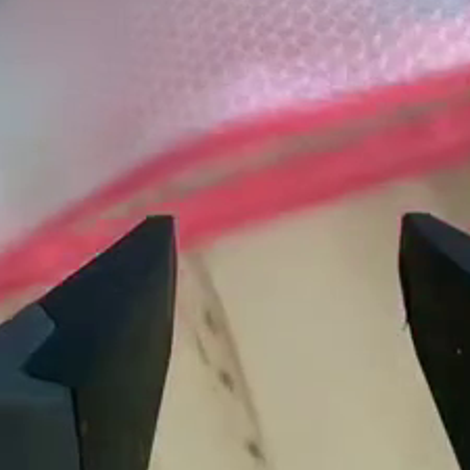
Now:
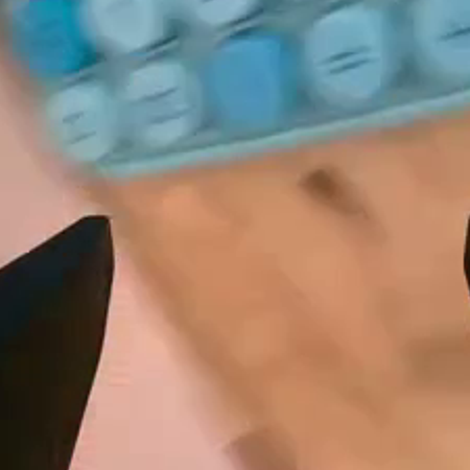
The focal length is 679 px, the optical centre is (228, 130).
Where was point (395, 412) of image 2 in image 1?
out of view
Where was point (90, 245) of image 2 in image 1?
on the gripper
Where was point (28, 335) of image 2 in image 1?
on the gripper
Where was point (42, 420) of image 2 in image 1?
on the gripper
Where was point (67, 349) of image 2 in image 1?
on the gripper
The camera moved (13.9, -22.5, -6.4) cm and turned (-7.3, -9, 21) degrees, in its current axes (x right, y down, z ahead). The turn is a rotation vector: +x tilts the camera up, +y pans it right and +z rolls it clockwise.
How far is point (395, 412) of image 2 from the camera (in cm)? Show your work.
In image 1: out of view, so can't triangulate
Estimated depth ≈ 17.0 cm
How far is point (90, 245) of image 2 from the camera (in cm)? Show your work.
In image 1: it moves with the camera, so can't triangulate
Estimated depth ≈ 9.3 cm
